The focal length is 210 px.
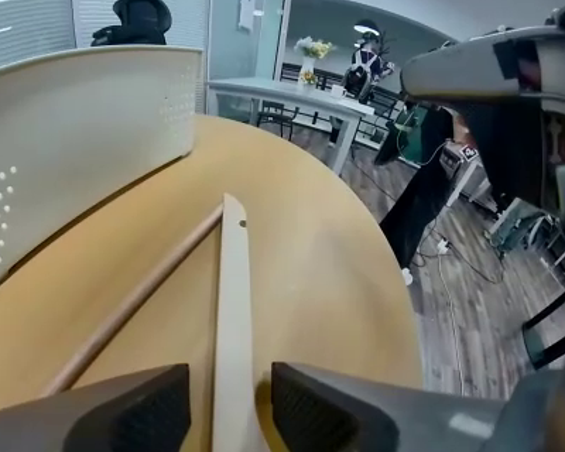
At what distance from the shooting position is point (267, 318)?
0.125m

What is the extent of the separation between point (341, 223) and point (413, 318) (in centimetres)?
11.4

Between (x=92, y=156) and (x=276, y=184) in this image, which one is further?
(x=276, y=184)

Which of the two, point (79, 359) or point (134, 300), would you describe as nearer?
point (79, 359)

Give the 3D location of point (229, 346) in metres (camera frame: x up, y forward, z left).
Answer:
(-0.065, 0.101, 0.026)

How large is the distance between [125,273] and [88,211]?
10.2 cm

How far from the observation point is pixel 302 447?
6.1cm

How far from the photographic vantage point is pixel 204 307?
0.389ft

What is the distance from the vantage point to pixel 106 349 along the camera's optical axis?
0.256ft

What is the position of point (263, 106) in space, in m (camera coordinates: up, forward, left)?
(1.368, 2.349, 0.166)

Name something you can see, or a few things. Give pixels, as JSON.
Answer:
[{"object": "container", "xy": [27, 134]}]

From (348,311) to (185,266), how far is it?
0.396 ft

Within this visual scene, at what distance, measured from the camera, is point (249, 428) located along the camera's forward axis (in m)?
0.071

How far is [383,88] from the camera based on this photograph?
3.122 m

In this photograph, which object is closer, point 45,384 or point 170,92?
point 45,384

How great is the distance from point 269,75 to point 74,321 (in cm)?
348.3

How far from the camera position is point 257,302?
0.131 meters

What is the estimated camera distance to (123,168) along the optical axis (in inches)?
7.04
